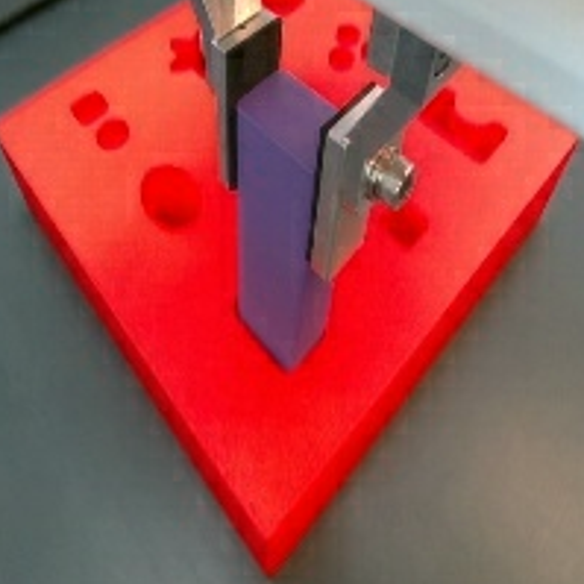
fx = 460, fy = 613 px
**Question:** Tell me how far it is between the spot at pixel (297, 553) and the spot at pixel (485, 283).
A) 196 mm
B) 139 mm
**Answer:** B

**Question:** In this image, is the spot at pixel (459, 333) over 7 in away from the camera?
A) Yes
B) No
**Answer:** A

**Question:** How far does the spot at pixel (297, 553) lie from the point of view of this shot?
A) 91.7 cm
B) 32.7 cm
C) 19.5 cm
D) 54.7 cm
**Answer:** C

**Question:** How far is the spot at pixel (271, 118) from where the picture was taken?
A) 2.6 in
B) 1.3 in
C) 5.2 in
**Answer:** C

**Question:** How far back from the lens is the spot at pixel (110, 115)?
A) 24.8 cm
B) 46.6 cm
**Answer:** A

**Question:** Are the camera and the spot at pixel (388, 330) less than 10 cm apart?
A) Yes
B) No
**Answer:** B

